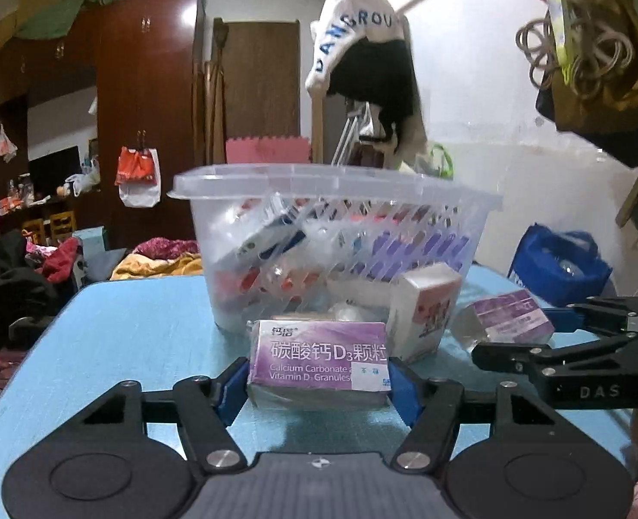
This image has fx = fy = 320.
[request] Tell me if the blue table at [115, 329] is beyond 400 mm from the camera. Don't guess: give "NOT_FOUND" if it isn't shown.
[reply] no
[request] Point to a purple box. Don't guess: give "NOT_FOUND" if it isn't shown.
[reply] [319, 362]
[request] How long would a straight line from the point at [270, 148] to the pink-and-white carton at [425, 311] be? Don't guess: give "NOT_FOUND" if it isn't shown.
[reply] 2764 mm
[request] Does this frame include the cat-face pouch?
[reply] no
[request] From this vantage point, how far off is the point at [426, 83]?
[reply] 1184 mm
